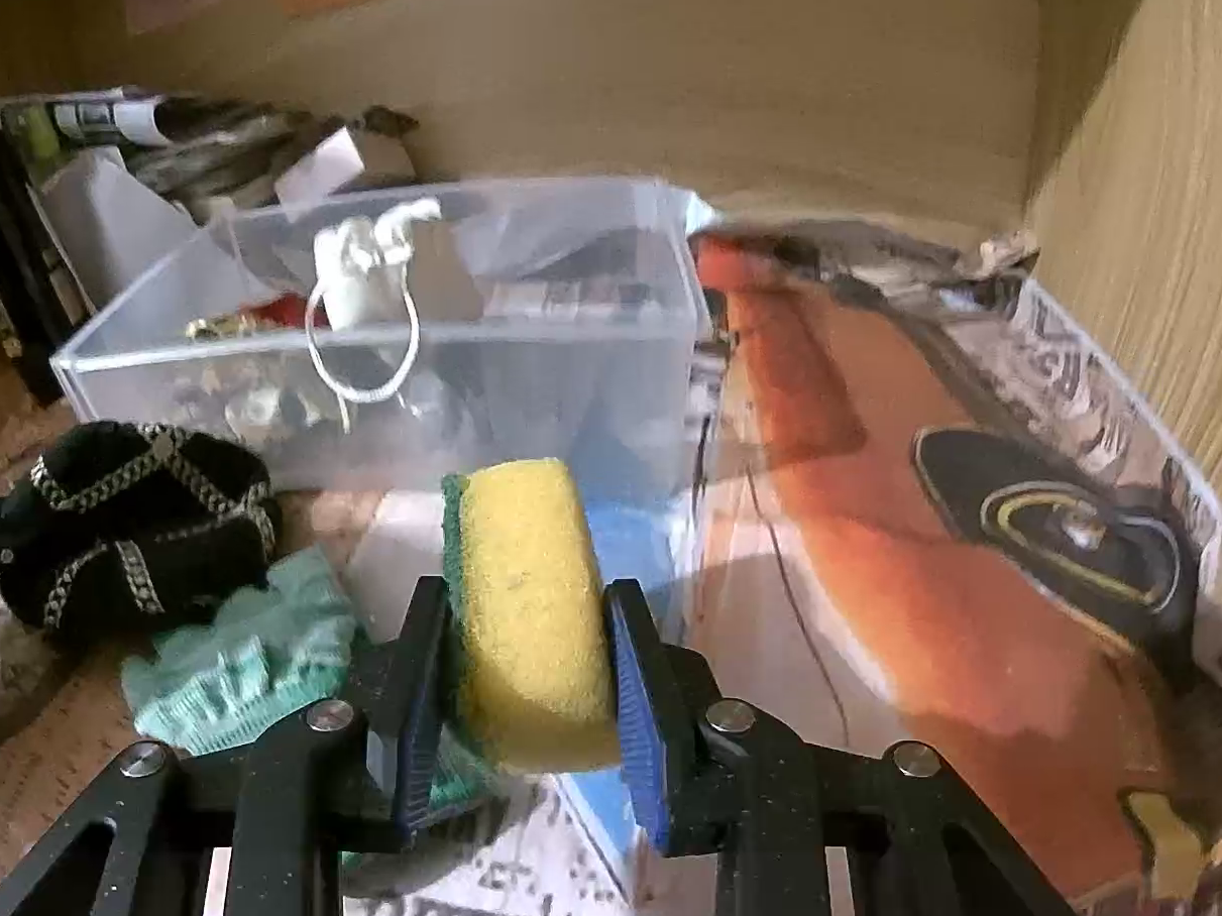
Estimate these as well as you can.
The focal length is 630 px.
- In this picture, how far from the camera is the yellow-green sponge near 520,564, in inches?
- about 4.3 in
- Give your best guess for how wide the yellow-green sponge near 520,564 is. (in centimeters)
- about 2.4 cm
